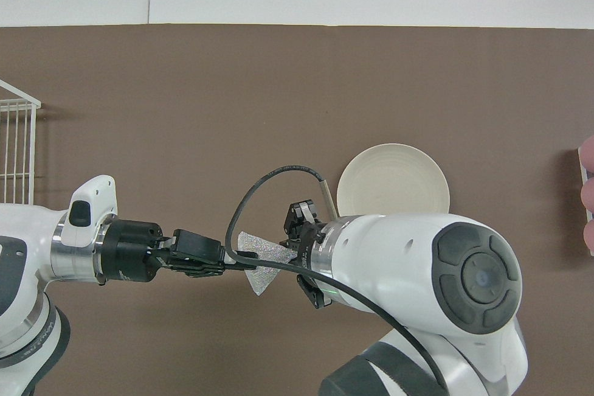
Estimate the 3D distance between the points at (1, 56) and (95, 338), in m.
0.64
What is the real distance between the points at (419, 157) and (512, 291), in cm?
60.7
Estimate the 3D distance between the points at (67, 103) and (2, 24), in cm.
24.8
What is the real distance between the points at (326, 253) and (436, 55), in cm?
67.2
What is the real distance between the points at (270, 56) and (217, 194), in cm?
31.7
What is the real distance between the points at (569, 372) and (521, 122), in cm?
51.0
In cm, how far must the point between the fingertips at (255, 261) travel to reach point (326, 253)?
18.4
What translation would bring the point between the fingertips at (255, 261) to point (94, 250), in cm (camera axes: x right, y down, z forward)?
-17.8, -1.9, -5.0
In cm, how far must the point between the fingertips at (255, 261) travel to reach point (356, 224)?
21.3
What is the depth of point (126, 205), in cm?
84.9
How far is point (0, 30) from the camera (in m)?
0.92
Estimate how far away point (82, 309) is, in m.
0.83
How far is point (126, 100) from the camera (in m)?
0.88
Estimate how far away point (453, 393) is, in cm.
28.5
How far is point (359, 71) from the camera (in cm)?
88.8
